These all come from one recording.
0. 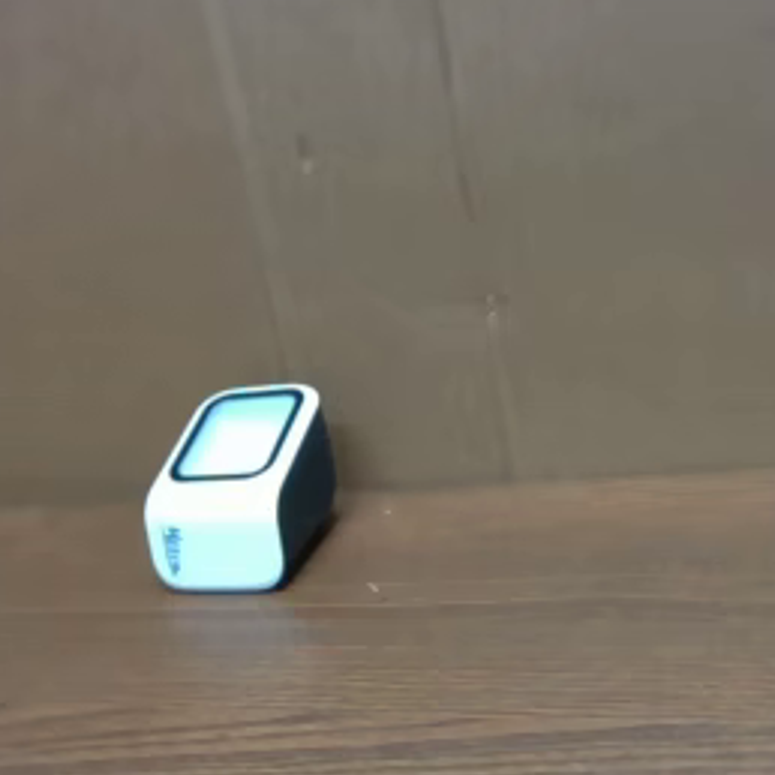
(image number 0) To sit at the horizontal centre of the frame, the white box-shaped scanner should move right.
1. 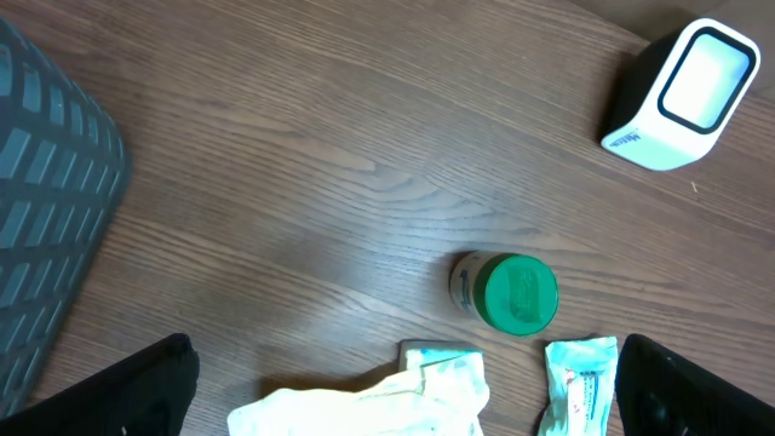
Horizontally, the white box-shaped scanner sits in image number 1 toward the right.
